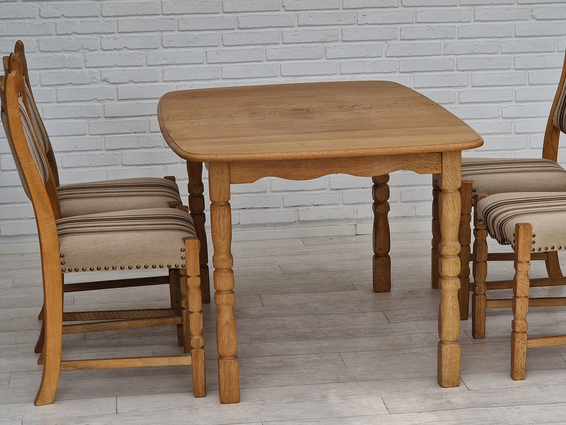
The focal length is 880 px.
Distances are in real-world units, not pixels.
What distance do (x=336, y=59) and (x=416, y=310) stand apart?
1.27 metres

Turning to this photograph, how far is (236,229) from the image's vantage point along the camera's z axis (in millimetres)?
3945

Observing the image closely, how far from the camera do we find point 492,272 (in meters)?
3.40

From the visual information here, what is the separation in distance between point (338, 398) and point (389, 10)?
1.94 metres

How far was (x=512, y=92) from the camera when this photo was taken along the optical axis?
3830 millimetres

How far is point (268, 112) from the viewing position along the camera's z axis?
2733 millimetres

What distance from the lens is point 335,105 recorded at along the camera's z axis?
111 inches

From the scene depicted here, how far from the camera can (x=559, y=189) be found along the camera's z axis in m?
2.91

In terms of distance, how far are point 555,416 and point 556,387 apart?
0.59 feet

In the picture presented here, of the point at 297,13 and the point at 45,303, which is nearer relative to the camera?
the point at 45,303

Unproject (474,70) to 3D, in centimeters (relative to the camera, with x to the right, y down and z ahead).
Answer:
(84, -62, 381)

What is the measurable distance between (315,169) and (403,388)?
69 centimetres

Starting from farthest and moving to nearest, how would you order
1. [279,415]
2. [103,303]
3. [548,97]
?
[548,97] → [103,303] → [279,415]

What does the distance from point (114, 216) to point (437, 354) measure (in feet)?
3.39

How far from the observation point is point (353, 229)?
395cm

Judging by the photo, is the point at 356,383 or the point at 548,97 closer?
the point at 356,383

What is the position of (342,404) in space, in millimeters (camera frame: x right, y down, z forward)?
(159, 514, 2376)

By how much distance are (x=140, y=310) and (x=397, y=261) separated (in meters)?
1.29

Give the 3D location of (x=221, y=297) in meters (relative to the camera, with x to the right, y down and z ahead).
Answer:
(-0.16, 0.22, 2.34)

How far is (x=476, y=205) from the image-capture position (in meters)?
2.77

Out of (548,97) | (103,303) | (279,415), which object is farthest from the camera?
(548,97)

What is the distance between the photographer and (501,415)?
227 centimetres

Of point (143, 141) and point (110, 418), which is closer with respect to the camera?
point (110, 418)
